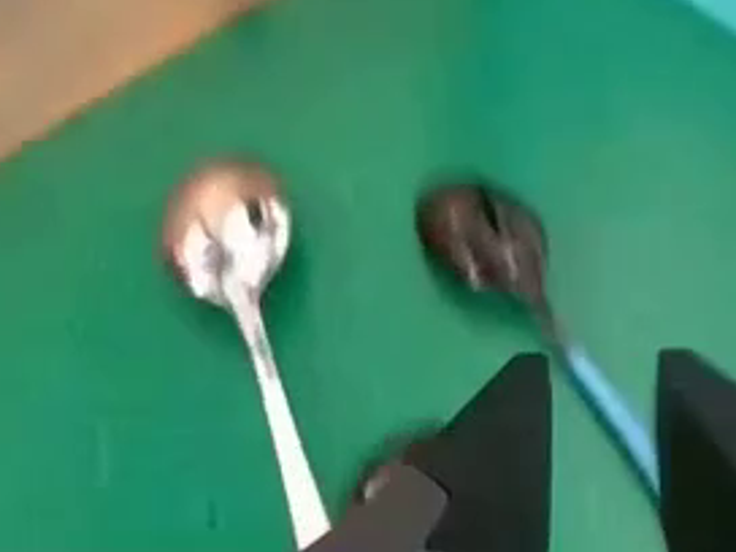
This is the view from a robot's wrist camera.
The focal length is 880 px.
Which is at a greater distance from the camera, the blue-handled spoon at [512, 280] or the surface at [607, 4]? surface at [607, 4]
Which is at a greater distance from the camera, the surface at [125, 388] or the surface at [534, 455]? surface at [125, 388]
Estimate the true distance between the surface at [734, 14] and the shiny-bowled spoon at [242, 280]. (in centimetres) Just the number. 19.4
Please tell me the depth of the shiny-bowled spoon at [242, 280] as seen from the camera. (in centimetres) Just the number. 27.2
How far would I have to move to get from the blue-handled spoon at [512, 280] to the surface at [125, 388] in a straight line? (in centimetres) Just the number. 11.7
